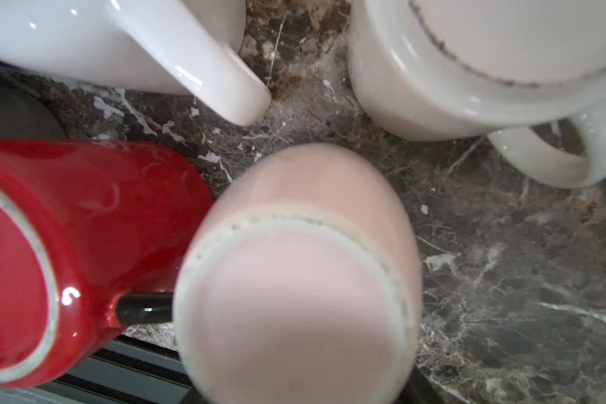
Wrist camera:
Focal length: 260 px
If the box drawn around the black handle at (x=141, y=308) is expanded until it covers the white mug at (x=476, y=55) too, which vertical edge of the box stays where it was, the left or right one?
left
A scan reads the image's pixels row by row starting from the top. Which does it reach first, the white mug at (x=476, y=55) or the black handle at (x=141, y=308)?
the white mug
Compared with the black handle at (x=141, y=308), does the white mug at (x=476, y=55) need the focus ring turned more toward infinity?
no
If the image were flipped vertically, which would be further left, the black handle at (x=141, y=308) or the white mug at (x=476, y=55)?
the black handle
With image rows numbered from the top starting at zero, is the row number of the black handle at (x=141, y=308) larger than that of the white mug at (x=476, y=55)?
yes
